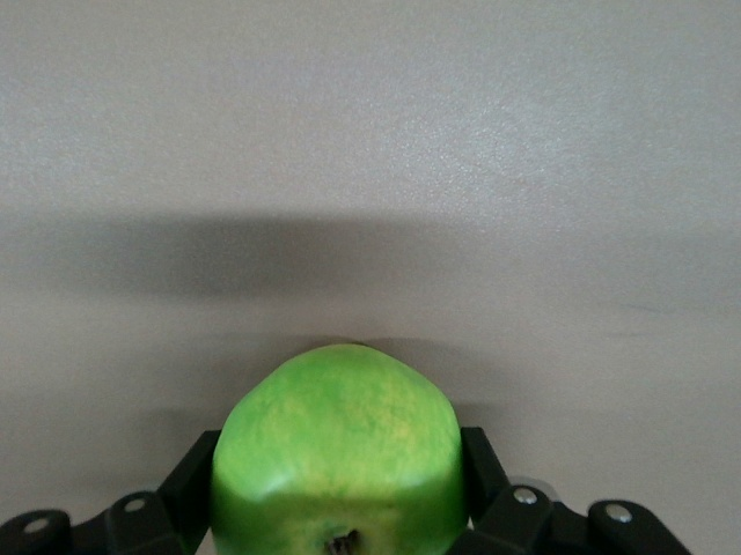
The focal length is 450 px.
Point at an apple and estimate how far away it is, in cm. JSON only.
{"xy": [338, 456], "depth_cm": 10.7}
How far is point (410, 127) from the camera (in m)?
0.15
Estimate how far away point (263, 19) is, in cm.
14.8
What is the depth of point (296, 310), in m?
0.16
